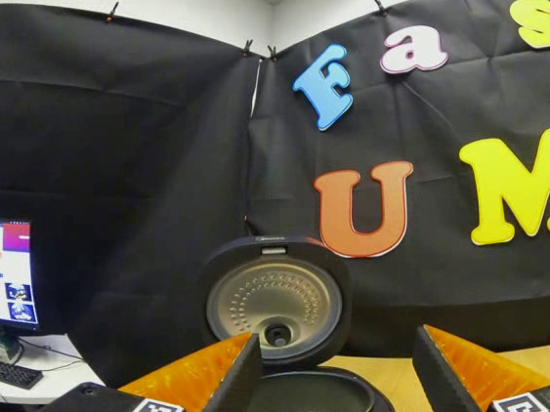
Prompt: Depth estimate for the spot at (544, 226), please. (in inches) A rough figure will do.
Response: approx. 19 inches

Prompt: Estimate the distance that separates the spot at (419, 104) and the spot at (358, 133). (in inches) A rough figure will do.
Response: approx. 8 inches

Prompt: Camera-to-spot at (419, 104) range? (in inches) A rough figure will do.
Response: approx. 29 inches

Prompt: is the spot at (371, 394) more distant from the lens than the spot at (202, 14)
Response: no

Prompt: Does the spot at (358, 133) appear closer to the camera than the spot at (274, 67) in this picture?
Response: yes

Prompt: Estimate depth: the spot at (121, 129). (in inches) A rough figure will do.
Response: approx. 34 inches

